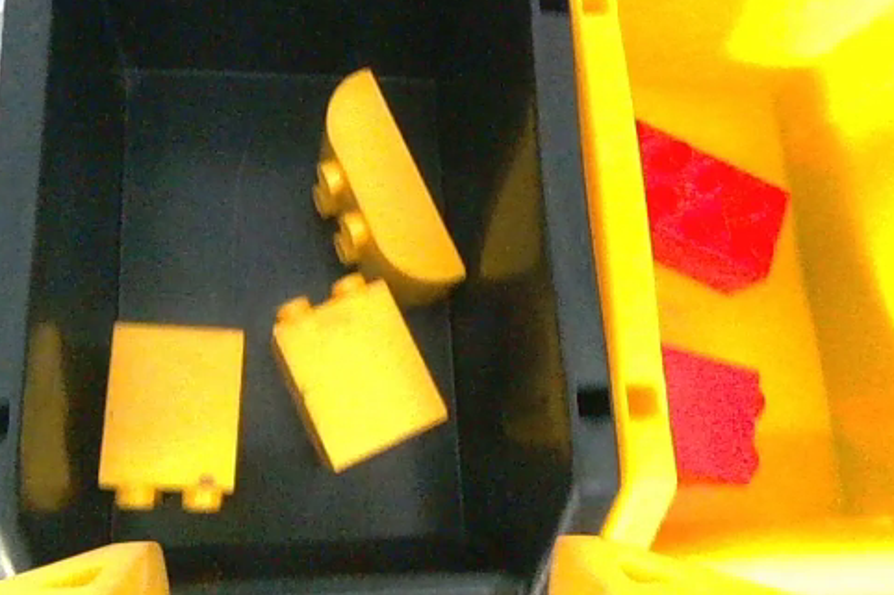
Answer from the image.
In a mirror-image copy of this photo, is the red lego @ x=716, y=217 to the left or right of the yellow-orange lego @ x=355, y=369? left
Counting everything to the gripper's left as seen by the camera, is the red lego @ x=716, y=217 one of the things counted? no
